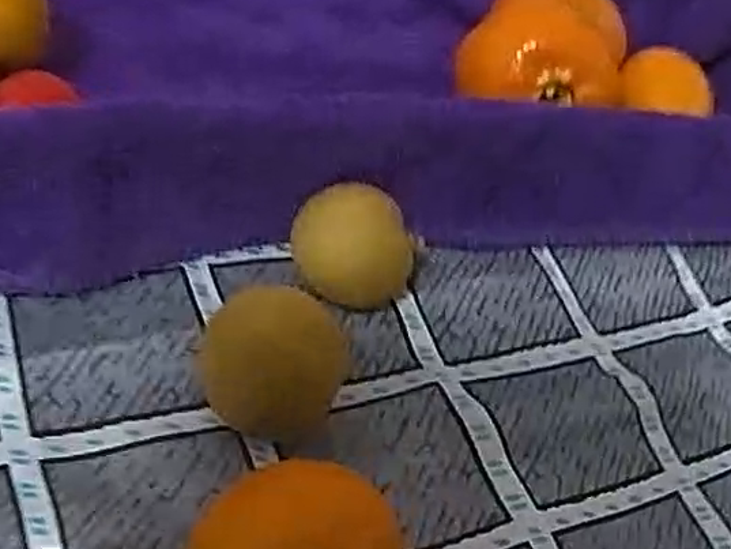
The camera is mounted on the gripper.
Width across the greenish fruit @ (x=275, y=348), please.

1.0 inches

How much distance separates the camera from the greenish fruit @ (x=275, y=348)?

5.5 inches

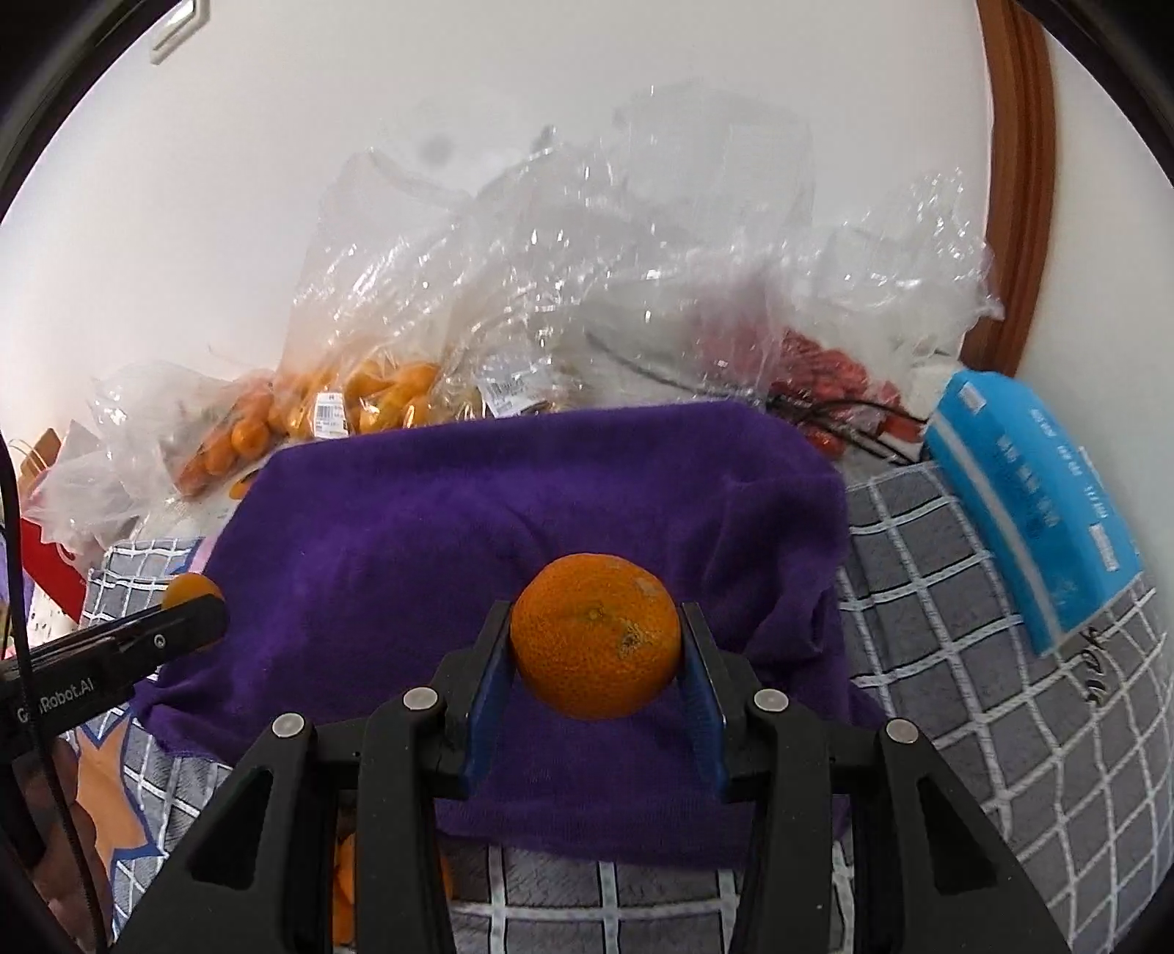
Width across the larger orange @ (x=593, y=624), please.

1.5 inches

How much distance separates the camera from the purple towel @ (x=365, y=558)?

9.2 inches

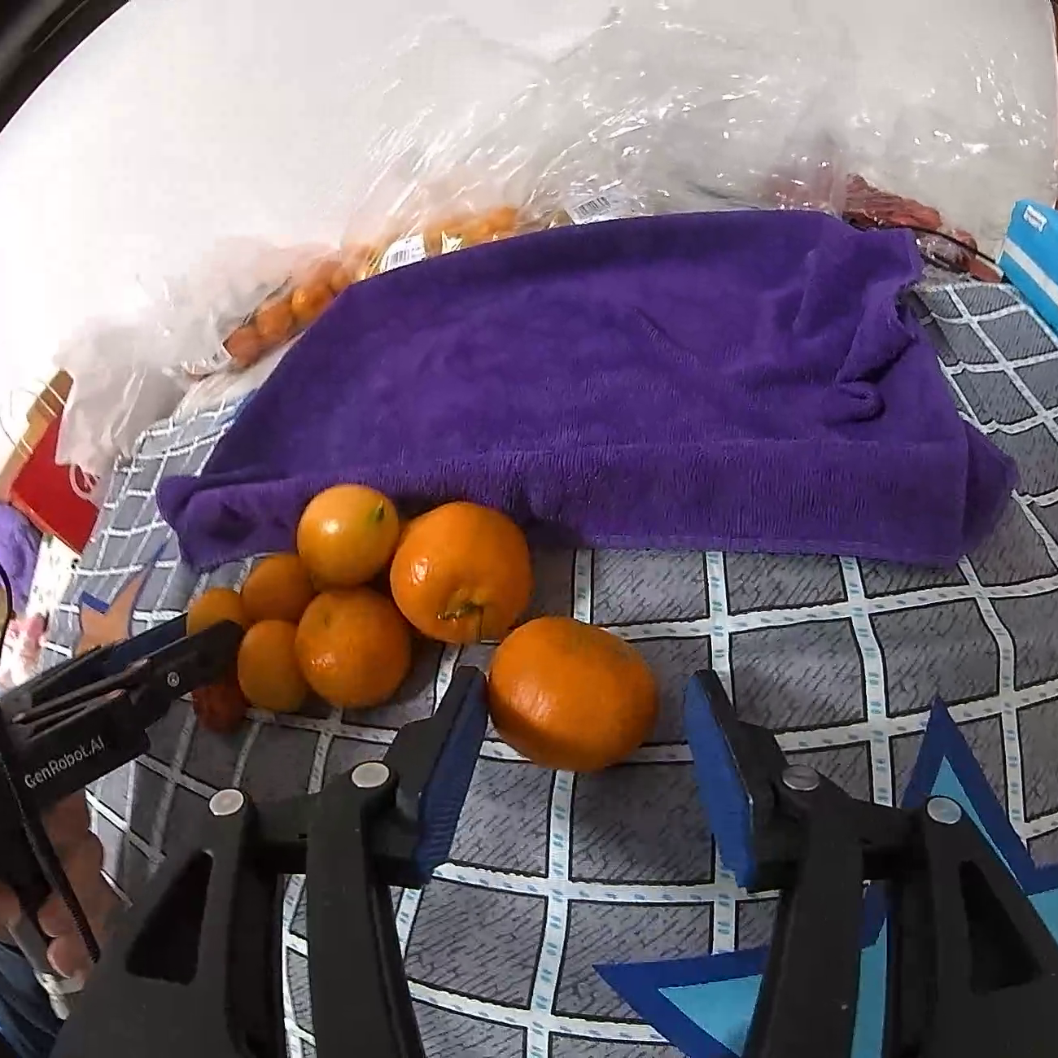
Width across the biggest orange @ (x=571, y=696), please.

1.6 inches

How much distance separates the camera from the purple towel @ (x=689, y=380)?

7.7 inches

